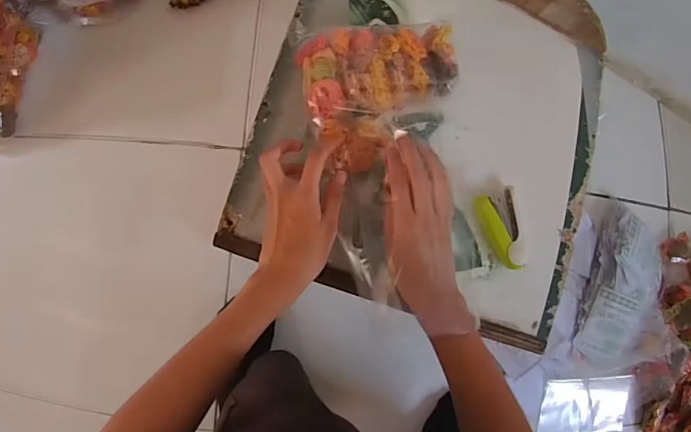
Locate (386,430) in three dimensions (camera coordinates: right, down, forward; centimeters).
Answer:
(7.0, 30.8, 62.7)

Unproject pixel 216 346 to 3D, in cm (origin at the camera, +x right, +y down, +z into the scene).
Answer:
(-9.7, 10.1, 33.9)

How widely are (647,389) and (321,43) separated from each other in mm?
767

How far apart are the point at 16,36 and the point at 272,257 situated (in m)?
0.550

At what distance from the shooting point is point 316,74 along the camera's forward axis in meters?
0.438

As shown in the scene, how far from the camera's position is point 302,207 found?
40.9cm

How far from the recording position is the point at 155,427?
28.3 cm

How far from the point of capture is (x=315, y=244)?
1.323 ft

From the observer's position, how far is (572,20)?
0.505m

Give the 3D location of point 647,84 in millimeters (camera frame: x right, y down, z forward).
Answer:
(623, -262, 770)

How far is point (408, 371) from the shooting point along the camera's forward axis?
636 millimetres

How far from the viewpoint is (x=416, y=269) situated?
1.345 feet

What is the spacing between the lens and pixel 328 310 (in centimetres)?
61.7

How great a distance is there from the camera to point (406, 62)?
451 millimetres
